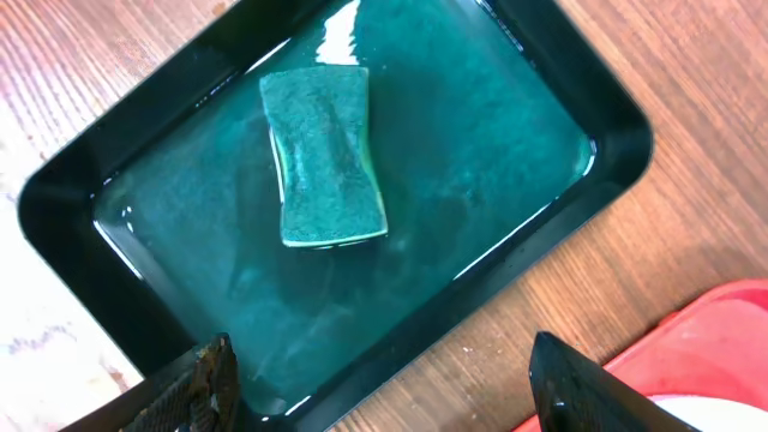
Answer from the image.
When the green sponge is moved to the black tray at (624, 132), does it go right or left in the photo?
right
Is the green sponge too wide to fit between the fingers when they open to 0.089 m?
Nope
